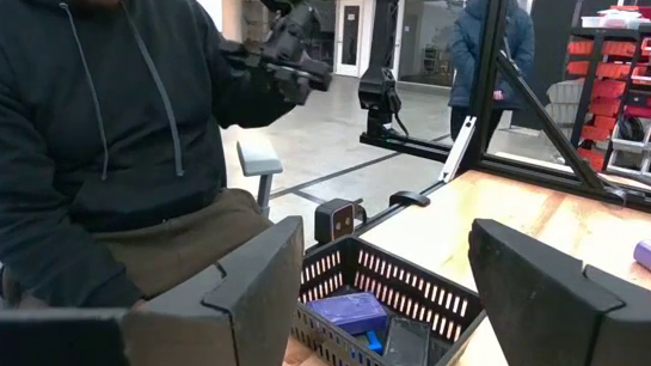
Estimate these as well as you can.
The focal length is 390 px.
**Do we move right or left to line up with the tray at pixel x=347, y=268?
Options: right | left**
left

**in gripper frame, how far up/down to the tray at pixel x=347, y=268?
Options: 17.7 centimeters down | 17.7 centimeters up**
17.7 centimeters down

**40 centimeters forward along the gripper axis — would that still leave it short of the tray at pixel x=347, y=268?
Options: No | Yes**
No

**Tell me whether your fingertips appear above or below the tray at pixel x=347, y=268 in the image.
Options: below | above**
above

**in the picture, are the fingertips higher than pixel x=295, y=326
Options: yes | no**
yes

